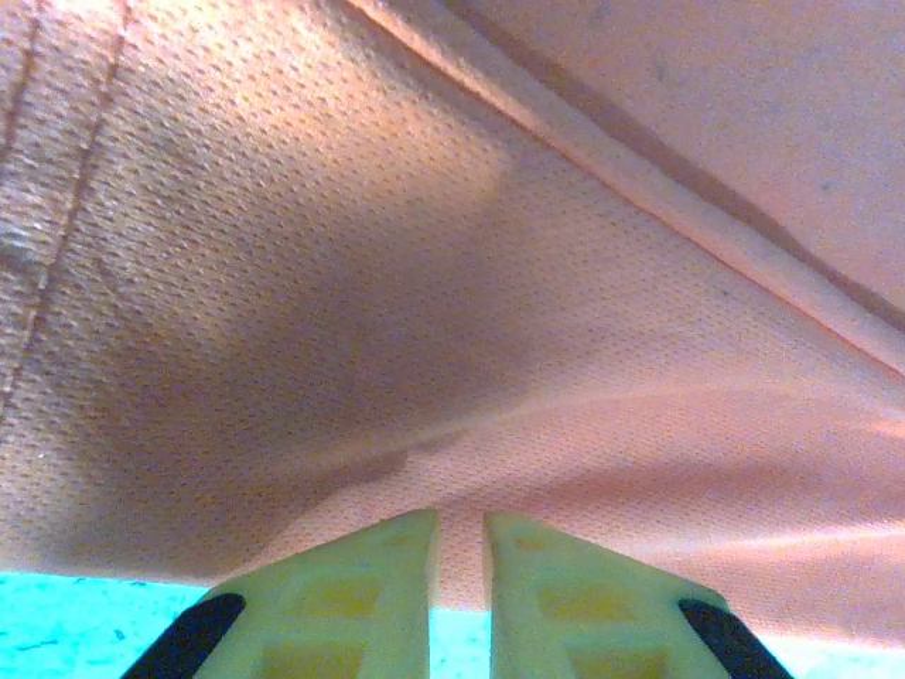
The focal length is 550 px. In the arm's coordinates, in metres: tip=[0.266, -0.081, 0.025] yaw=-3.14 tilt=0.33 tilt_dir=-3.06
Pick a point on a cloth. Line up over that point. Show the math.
Cloth: at (357, 262)
Where the gripper would land: (432, 479)
Gap right in the picture ≈ -0.011 m
Gap up in the picture ≈ 0.045 m
Picture right, in the arm's axes = (cos(yaw), sin(yaw)) = (cos(-3.14), sin(-3.14)) = (-1.000, -0.002)
Picture up, in the arm's axes = (-sin(yaw), cos(yaw)) = (0.002, -1.000)
Move = gap right * picture right + gap up * picture up = -0.011 * (-1.000, -0.002) + 0.045 * (0.002, -1.000) = (0.011, -0.045) m
Target = tip + move = (0.266, -0.081) + (0.011, -0.045) = (0.277, -0.126) m
Distance to move = sqrt(0.011^2 + (-0.045)^2) = 0.046 m
Lined up already (within 0.02 m)? 0.046 >= 0.02, so no
